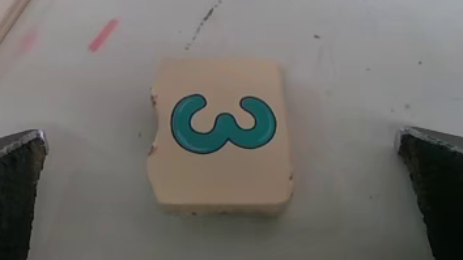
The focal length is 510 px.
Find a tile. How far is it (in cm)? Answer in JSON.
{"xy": [219, 157], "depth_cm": 9.8}
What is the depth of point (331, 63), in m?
0.113
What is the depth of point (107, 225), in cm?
9.7
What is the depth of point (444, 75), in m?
0.109
